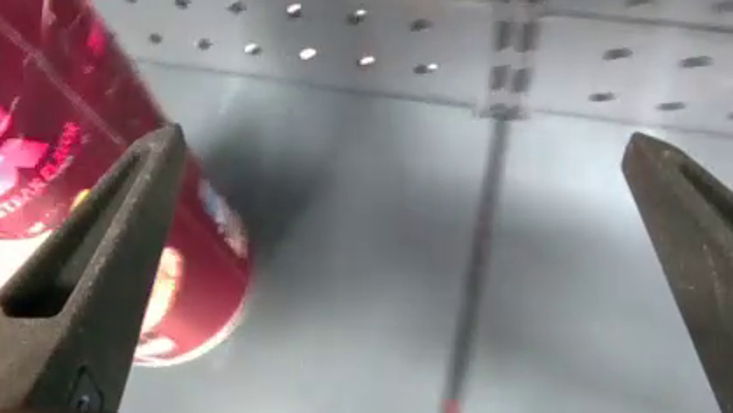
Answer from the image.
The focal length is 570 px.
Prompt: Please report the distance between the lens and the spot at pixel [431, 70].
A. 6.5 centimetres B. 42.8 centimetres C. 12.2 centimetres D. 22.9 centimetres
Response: D

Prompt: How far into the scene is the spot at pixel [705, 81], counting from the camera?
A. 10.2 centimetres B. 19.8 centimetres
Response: B

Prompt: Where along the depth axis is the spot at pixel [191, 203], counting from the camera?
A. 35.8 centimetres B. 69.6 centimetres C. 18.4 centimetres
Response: C

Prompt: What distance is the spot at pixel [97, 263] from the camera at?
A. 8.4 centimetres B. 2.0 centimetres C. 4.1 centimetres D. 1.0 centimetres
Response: A

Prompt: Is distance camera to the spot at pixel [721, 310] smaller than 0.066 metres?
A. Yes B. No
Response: B

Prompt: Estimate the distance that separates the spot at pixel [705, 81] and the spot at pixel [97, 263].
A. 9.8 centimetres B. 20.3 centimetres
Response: B

